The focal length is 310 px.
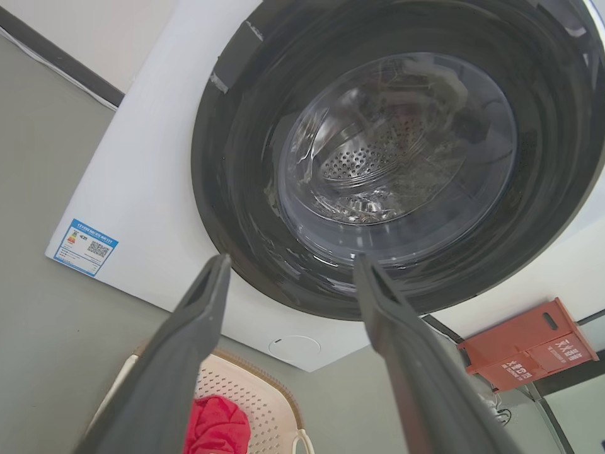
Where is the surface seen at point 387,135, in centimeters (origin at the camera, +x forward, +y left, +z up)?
(43.7, -11.7, 12.8)

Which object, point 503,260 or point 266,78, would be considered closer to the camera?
point 266,78

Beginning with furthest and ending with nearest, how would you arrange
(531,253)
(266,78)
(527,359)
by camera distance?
(527,359)
(531,253)
(266,78)

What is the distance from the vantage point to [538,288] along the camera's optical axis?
1633mm

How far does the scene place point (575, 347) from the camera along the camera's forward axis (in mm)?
1632

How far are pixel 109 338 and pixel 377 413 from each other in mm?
798

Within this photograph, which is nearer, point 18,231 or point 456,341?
point 18,231

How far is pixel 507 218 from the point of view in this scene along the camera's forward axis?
46.3 cm

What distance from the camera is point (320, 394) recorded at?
2.646 ft

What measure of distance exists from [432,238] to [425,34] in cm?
31.0

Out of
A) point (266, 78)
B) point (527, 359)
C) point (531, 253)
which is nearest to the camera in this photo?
point (266, 78)

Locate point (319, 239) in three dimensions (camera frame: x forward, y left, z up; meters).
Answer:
(0.510, -0.027, -0.021)

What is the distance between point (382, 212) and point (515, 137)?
0.207 metres

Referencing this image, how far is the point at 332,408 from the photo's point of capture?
0.805 metres

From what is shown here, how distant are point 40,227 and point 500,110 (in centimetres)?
76.6

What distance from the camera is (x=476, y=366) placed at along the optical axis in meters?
1.781

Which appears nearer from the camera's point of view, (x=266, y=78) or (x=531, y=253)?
(x=266, y=78)

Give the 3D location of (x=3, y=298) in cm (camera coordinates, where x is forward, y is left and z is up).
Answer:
(44.0, 45.7, -10.9)

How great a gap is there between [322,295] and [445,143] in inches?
11.87

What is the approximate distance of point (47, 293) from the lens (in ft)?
1.606

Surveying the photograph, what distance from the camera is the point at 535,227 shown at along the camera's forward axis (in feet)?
1.469

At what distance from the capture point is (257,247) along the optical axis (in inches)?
18.80

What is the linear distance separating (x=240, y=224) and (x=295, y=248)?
0.323 ft
